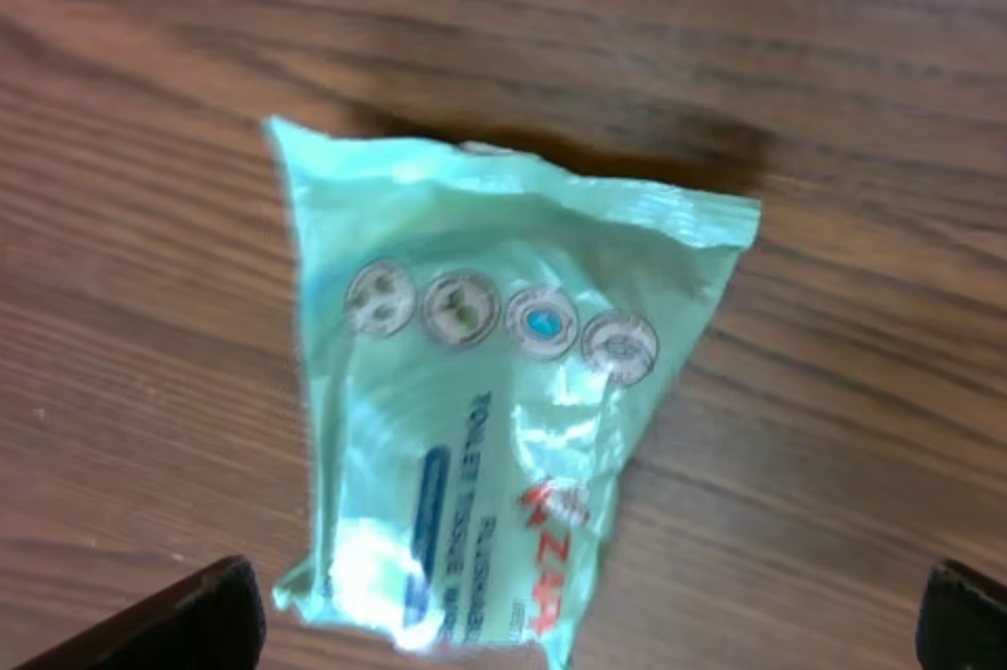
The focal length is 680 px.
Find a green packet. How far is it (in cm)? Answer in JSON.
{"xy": [512, 286], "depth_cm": 11.7}
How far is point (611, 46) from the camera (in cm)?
12.5
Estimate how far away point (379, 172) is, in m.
0.121
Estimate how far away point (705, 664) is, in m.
0.192
